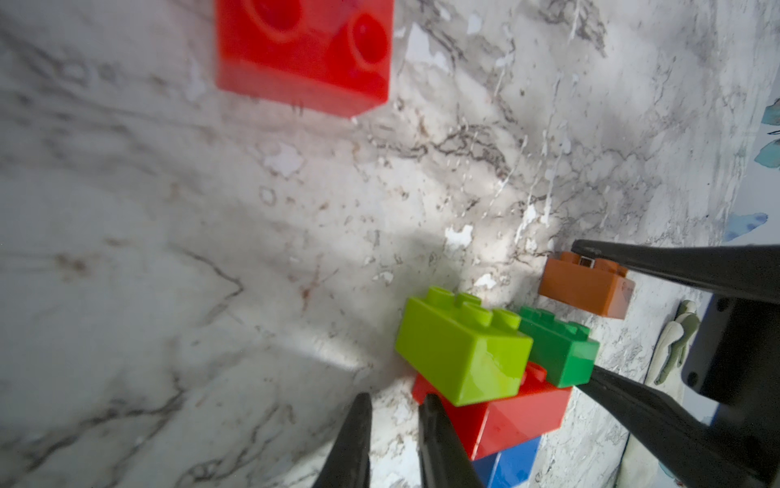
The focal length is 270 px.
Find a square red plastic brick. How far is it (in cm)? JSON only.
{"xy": [302, 53], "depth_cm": 4.9}
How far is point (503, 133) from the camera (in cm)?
11.0
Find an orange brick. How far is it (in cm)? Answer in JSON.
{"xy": [591, 283], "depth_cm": 12.5}
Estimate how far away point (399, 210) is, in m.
0.09
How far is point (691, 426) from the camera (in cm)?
12.3
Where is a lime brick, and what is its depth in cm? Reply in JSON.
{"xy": [461, 343], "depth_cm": 7.7}
